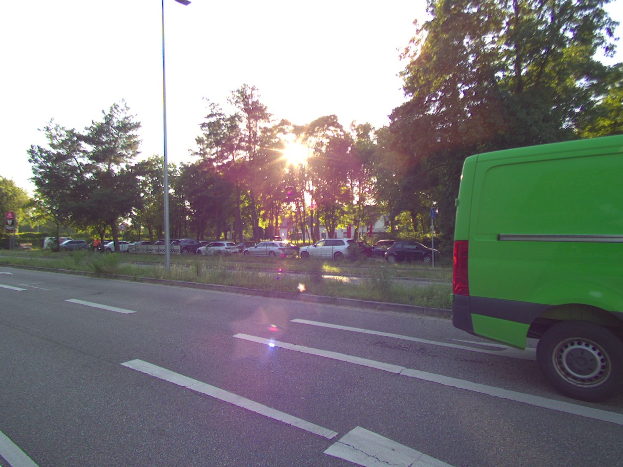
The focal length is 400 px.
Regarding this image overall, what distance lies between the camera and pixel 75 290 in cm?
1119

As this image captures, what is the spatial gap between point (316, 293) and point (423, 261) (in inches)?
754

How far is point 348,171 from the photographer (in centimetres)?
4788

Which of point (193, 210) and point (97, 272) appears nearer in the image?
point (97, 272)

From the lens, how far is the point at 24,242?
65.0m

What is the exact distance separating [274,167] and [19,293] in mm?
38185

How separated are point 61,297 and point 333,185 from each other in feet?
116

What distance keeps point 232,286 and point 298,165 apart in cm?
3650

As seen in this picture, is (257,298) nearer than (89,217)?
Yes

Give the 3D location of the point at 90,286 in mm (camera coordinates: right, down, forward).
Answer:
(-6914, 1631, 12112)

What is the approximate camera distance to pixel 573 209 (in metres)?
3.87

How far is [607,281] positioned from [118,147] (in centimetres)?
3954

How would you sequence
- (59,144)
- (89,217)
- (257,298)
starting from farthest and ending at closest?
(89,217)
(59,144)
(257,298)

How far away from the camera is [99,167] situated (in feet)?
124

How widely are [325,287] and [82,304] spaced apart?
18.5ft

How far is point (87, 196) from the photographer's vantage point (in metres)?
39.8

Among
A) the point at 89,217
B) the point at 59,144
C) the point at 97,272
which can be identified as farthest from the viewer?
the point at 89,217

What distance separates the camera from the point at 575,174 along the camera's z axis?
388cm

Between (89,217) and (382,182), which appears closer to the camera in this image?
(382,182)

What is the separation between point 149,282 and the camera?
12.9m

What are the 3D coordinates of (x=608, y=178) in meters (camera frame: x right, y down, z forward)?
(2.58, -0.47, 3.74)

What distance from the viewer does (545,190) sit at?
4.01m

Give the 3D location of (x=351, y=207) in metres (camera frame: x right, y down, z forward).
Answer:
(5.03, -3.24, 52.11)
